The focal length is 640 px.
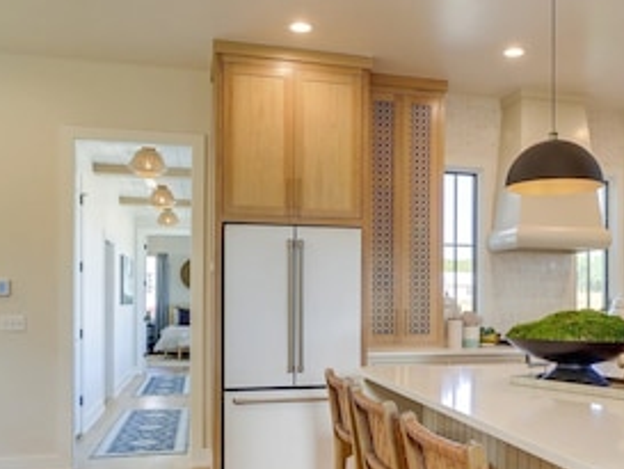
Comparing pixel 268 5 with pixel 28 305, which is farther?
pixel 28 305

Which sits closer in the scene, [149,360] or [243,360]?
[243,360]

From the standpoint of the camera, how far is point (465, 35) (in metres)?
4.13

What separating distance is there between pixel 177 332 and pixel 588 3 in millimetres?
9951

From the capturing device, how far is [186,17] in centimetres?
401

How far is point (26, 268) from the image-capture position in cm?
464

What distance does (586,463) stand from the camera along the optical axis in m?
1.29

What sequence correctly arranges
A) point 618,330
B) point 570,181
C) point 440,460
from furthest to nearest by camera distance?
point 570,181
point 618,330
point 440,460

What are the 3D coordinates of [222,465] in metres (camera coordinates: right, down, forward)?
(-0.55, 1.50, 4.08)

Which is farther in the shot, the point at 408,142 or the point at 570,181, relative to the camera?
the point at 408,142

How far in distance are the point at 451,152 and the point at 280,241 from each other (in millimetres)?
1866

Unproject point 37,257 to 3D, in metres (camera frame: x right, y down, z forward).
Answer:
(-1.86, 0.18, 4.65)

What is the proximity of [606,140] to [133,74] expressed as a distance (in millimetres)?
3945

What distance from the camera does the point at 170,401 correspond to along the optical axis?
7565mm

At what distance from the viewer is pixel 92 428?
19.7 feet

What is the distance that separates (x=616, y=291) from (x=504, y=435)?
4.51 meters

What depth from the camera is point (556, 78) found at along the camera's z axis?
484cm

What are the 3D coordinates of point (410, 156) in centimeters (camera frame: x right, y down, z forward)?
(78, -57, 490)

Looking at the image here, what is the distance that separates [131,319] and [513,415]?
350 inches

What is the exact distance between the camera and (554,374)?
2.46 meters

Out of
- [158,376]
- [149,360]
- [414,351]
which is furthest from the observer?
[149,360]

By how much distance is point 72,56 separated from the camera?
4.74 m

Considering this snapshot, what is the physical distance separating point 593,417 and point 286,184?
2.85 metres
